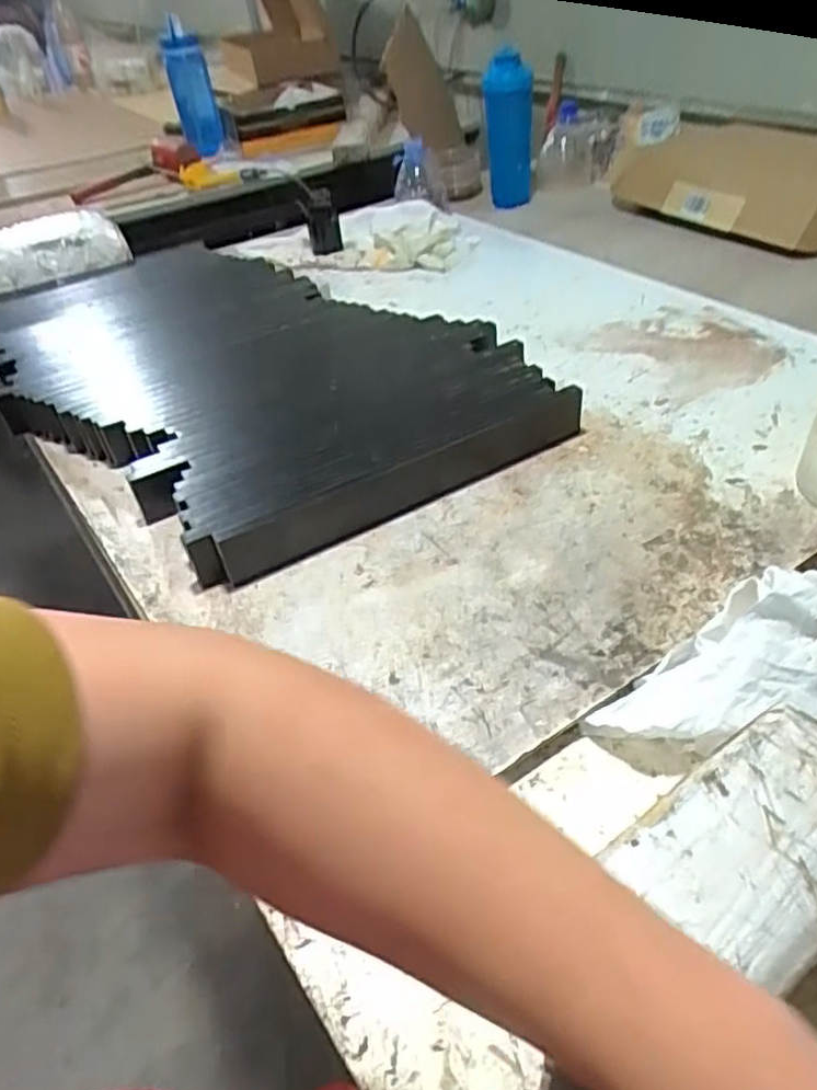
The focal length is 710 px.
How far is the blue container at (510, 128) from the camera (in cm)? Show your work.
Edge pixels: (508, 48), (505, 209)
Physical size ≈ 27.4 cm
Apparent size = √((508 − 505)² + (209 − 48)²) = 161 px
Distance = focal length × physical size / apparent size = 710 × 27.4 / 161 = 120.8 cm
